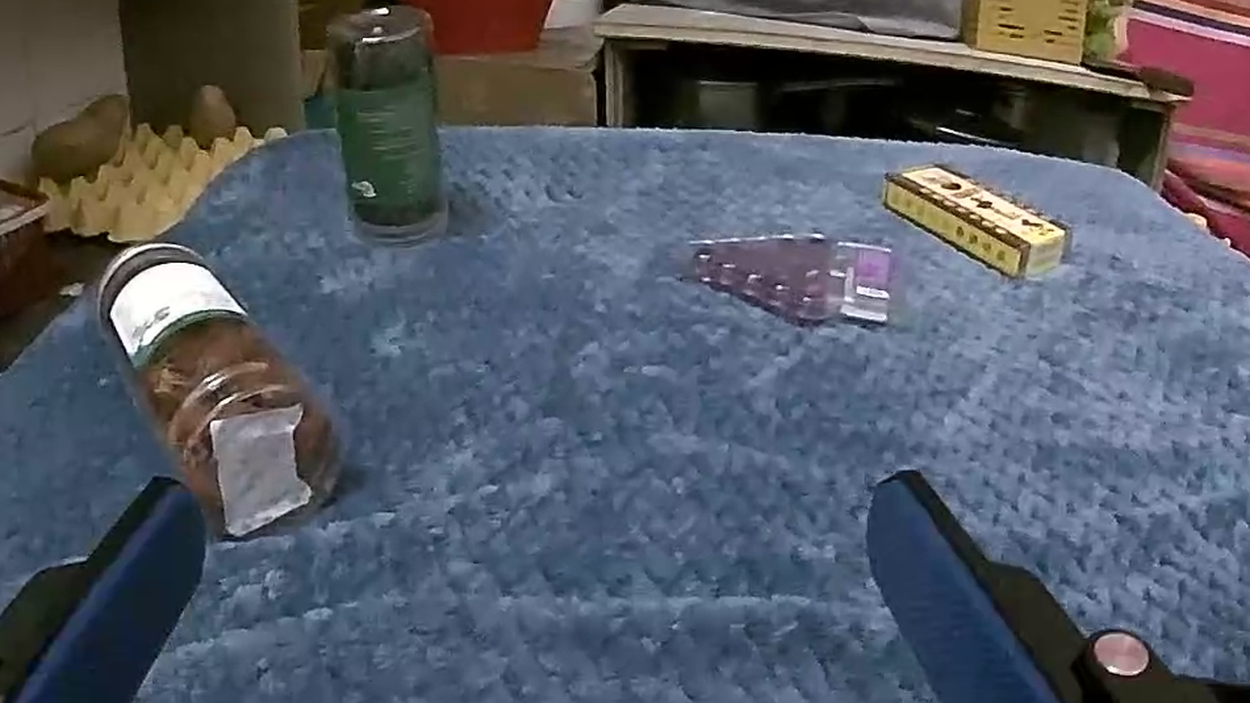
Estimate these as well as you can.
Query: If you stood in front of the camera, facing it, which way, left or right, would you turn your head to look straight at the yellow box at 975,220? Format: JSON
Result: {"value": "left"}
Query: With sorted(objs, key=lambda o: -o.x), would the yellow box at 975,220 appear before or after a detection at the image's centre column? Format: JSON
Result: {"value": "before"}
